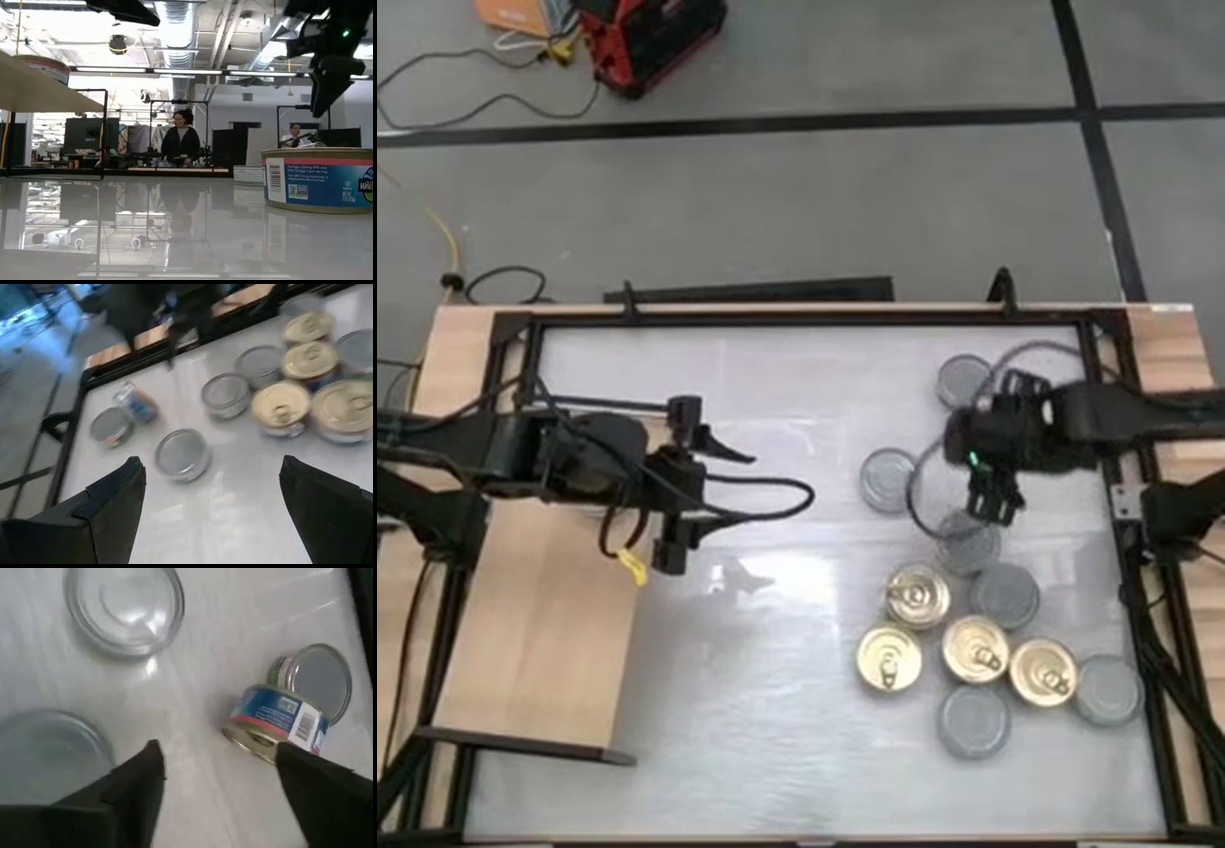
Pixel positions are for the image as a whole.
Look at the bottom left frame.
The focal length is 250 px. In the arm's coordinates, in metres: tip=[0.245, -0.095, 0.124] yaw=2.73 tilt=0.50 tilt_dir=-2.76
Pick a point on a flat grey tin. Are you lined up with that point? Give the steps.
Flat grey tin: at (321, 679)
Where the gripper would land: (166, 728)
Offset right in the image: about 0.138 m
Offset up in the image: about 0.045 m
Image right, in the arm's axes = (cos(yaw), sin(yaw)) = (cos(2.73), sin(2.73)) = (-0.916, 0.400)
Image up, in the arm's axes = (-sin(yaw), cos(yaw)) = (-0.400, -0.916)
Move = offset right * image right + offset up * image up = 0.138 * (-0.916, 0.400) + 0.045 * (-0.400, -0.916) = (-0.144, 0.014) m
Goal = tip + move = (0.245, -0.095) + (-0.144, 0.014) = (0.101, -0.081) m
Length of the move = sqrt((-0.144)^2 + 0.014^2) = 0.145 m
Lined up (within 0.02 m)? 0.145 >= 0.02, so no
